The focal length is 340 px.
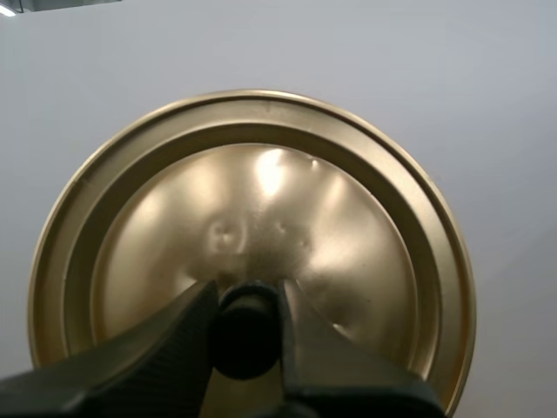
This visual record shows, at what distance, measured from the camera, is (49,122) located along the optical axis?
46.4cm

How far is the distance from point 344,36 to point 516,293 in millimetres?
454

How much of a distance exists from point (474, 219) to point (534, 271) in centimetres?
12.4

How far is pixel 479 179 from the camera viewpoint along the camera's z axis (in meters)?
0.483

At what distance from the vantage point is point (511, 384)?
1.725 feet

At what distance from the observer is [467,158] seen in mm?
479

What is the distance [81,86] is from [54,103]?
1.74 inches

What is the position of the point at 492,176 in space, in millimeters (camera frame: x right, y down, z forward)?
(297, -46, 482)

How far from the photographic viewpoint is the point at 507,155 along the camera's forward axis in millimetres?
478

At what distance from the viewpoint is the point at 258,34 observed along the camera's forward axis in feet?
1.509

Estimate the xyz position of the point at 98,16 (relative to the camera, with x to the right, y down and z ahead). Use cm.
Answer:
(-25.0, -25.7, 44.9)

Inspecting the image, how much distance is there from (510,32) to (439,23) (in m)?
0.098

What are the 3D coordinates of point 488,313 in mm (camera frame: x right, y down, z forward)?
(310, 161, 510)

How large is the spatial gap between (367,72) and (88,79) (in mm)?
384

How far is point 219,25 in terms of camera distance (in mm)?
457

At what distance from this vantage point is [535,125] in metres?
0.473

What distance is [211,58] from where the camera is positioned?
461mm

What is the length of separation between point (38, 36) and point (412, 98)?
515 mm
